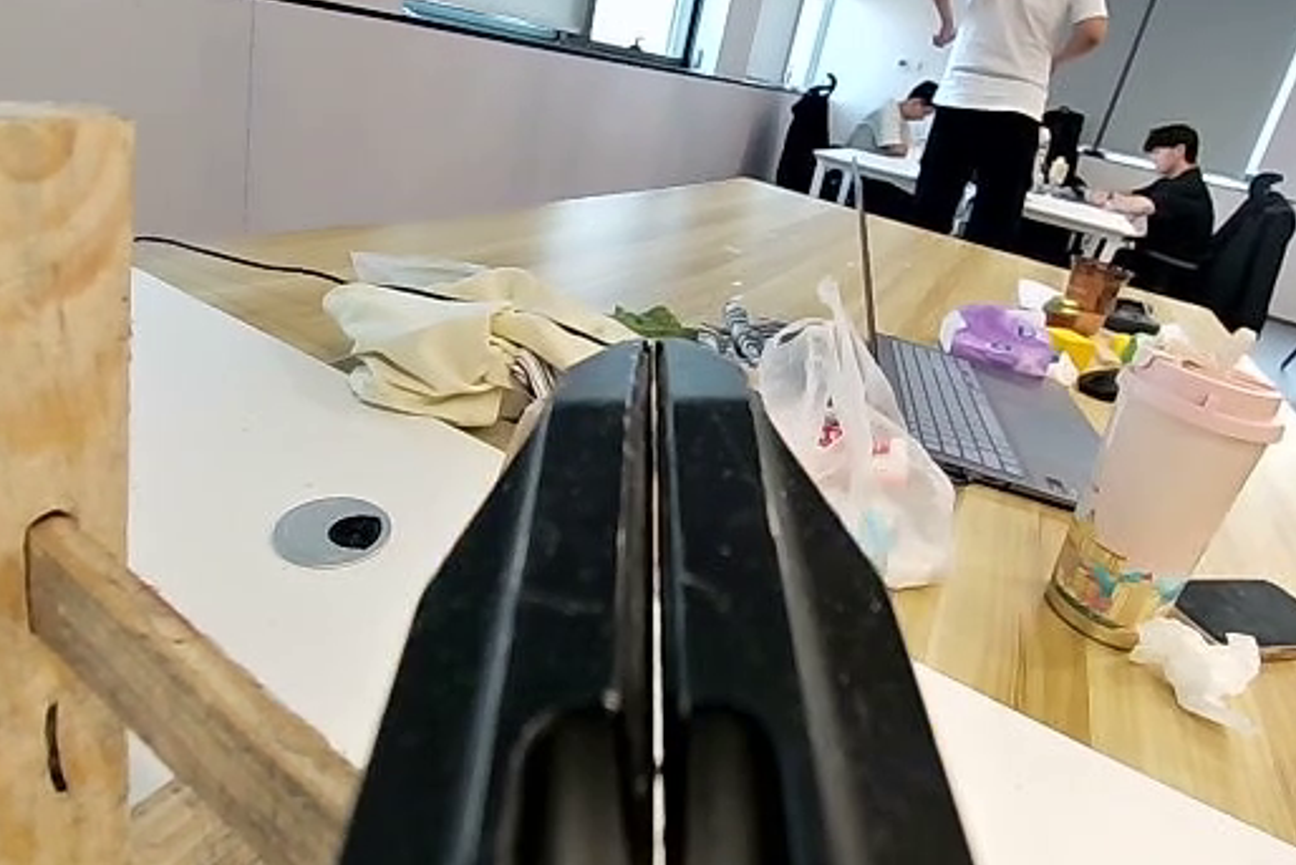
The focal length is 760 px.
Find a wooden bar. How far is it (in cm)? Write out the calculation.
Pixel: (147, 674)
Endpoints: (148, 742), (230, 660)
Size in pixels = sqrt((230 - 148)**2 + (742 - 660)**2) = 116 px
Actual size ~ 2.1 cm
Depth = focal length * actual size / size in pixels = 760 * 2.1 / 116 = 13.8 cm
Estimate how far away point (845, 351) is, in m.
0.56
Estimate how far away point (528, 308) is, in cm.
67.4
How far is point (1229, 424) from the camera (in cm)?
42.7
